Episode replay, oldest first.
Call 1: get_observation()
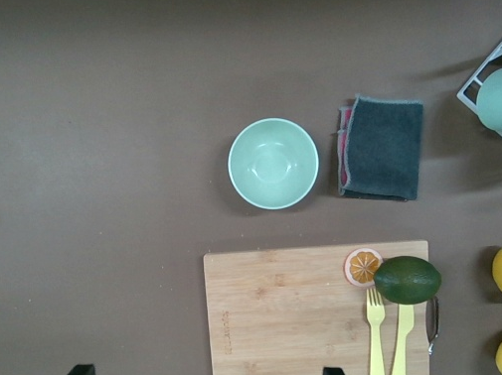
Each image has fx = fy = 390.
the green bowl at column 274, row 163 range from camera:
55.1 cm
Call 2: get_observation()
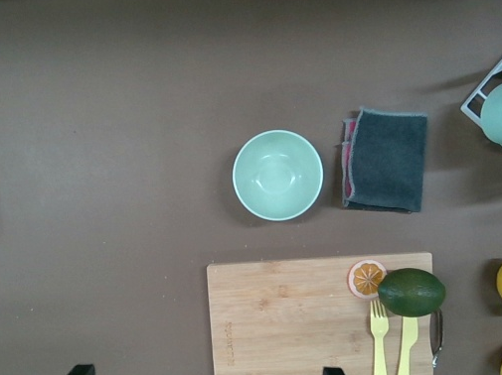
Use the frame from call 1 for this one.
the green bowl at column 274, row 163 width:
12.1 cm
